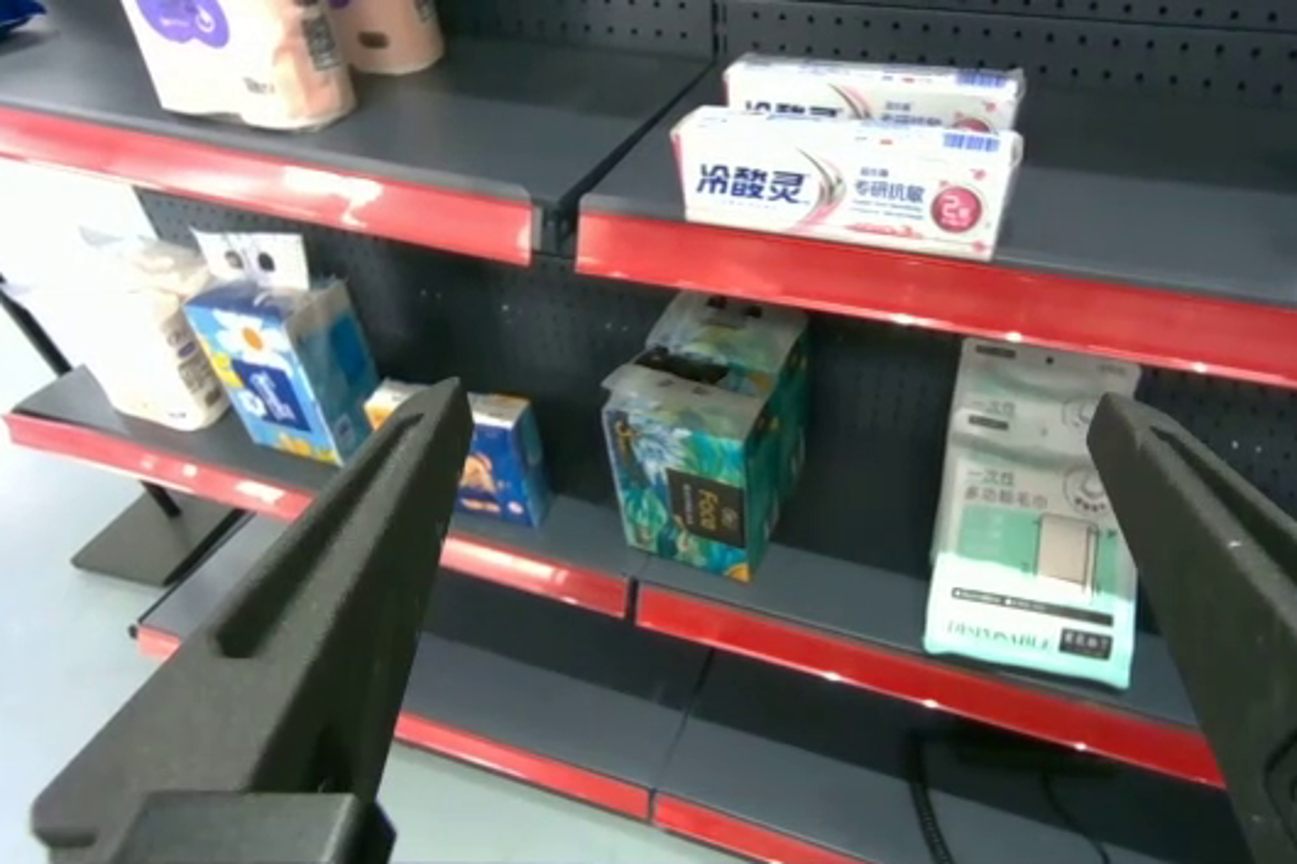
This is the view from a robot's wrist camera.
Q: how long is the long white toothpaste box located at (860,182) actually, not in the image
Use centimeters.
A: Roughly 18.9 cm
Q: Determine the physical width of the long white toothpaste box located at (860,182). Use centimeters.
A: Roughly 6.6 cm
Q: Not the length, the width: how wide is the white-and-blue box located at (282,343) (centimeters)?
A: Roughly 15.4 cm
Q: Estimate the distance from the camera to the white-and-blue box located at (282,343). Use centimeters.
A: Roughly 79.2 cm
